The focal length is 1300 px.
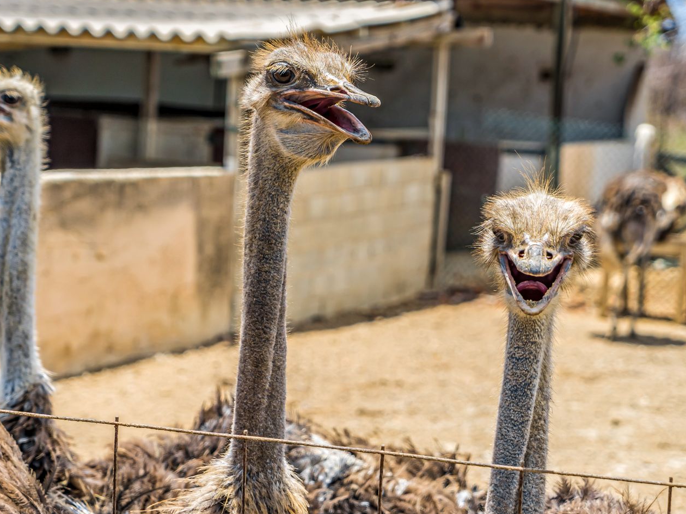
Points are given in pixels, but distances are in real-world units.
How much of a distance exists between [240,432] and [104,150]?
8.17 metres

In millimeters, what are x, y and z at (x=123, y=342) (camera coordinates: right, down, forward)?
(-1403, 546, 8276)

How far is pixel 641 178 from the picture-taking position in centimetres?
1031

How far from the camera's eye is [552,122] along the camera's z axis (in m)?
12.5

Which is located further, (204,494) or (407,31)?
(407,31)

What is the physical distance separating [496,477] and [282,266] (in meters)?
0.72

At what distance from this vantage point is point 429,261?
11896mm

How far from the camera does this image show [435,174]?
38.7ft

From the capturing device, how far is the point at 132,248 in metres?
8.29

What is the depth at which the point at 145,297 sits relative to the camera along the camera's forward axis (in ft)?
27.8

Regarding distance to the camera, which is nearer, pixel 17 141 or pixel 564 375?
pixel 17 141

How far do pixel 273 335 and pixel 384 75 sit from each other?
42.1 ft

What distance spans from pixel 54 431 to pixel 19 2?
753 centimetres

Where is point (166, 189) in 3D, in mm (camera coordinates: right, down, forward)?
(-1171, -451, 8574)

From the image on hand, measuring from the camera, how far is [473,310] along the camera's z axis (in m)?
10.9

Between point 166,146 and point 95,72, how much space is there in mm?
3112

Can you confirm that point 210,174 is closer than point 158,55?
Yes

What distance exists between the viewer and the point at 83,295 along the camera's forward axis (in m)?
7.92

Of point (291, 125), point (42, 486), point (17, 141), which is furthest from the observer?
point (17, 141)

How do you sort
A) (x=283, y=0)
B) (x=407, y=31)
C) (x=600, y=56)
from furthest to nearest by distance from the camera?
(x=600, y=56)
(x=283, y=0)
(x=407, y=31)

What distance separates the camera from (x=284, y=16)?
1057cm

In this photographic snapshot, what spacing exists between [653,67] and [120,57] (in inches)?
552

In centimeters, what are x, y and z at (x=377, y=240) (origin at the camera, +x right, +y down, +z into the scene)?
(28, -14, 1086)
